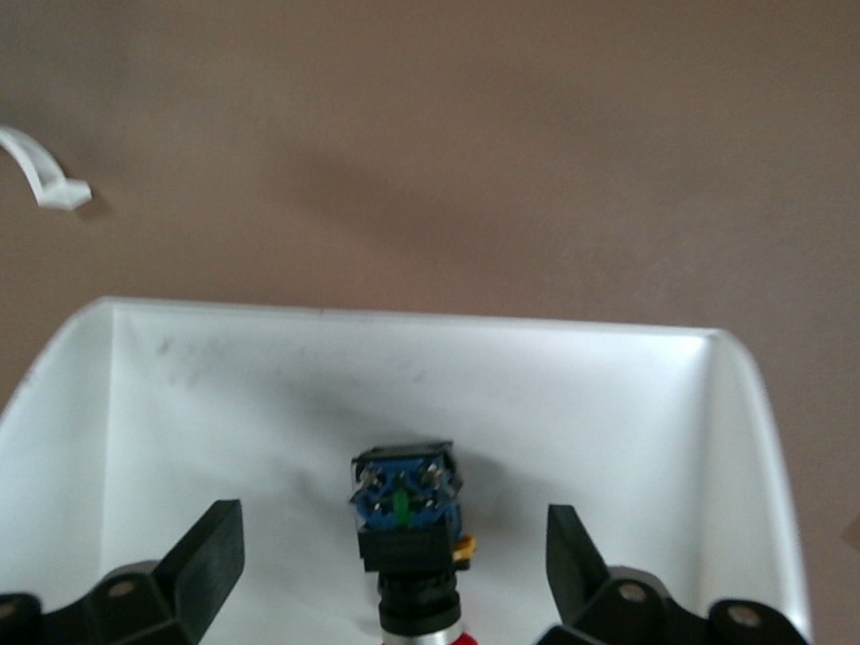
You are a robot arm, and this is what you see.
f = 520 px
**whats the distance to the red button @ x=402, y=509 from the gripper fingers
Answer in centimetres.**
4.4 cm.

